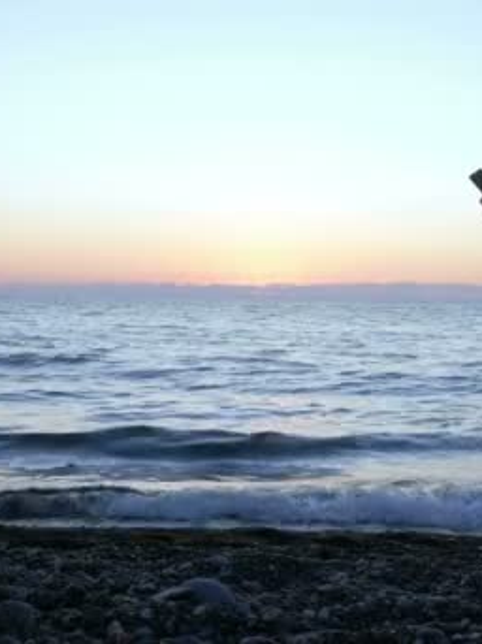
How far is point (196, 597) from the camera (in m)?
3.764
